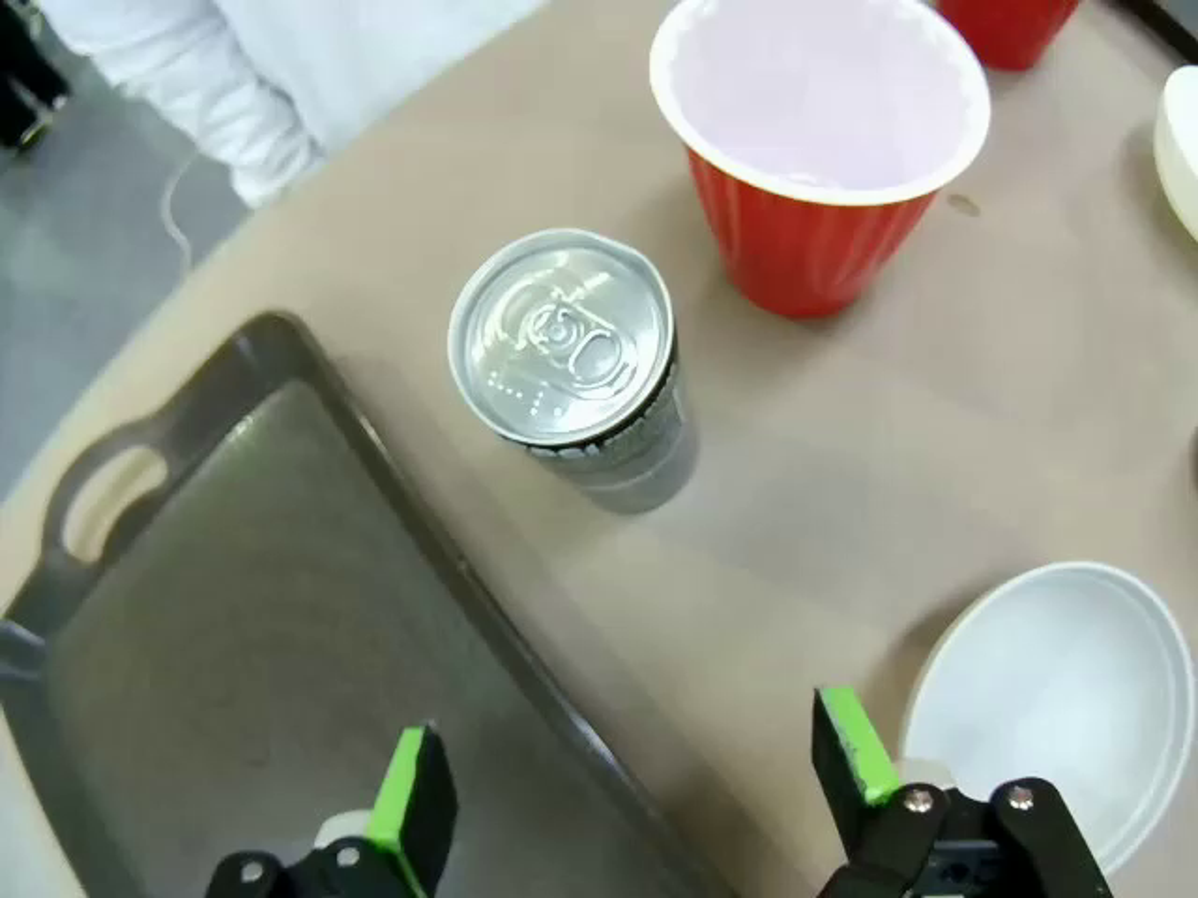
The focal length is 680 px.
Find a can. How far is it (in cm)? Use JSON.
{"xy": [564, 341], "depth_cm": 14.4}
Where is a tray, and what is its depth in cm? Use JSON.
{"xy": [214, 683], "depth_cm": 25.6}
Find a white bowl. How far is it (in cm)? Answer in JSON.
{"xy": [1058, 681], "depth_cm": 20.0}
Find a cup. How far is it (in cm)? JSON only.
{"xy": [826, 116], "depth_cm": 15.8}
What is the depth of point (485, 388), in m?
0.146
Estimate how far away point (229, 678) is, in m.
0.255
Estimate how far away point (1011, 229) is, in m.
0.245
